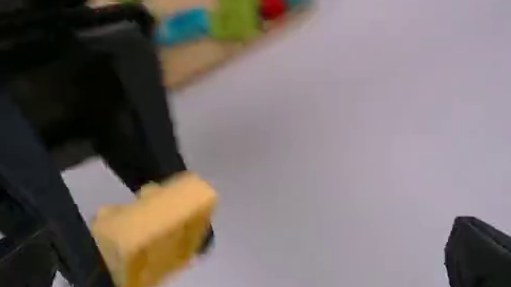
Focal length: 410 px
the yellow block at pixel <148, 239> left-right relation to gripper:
left
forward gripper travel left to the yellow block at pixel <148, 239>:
1.8 centimetres
